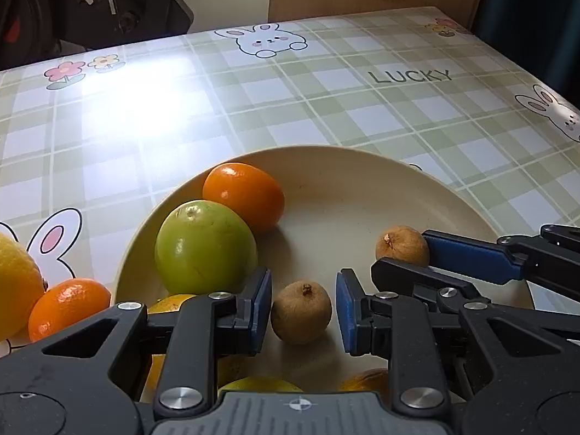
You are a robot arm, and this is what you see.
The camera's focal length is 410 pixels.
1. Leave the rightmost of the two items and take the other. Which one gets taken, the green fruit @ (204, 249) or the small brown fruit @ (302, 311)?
The green fruit
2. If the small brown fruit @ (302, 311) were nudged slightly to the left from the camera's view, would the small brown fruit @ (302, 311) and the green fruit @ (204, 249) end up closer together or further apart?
Closer together
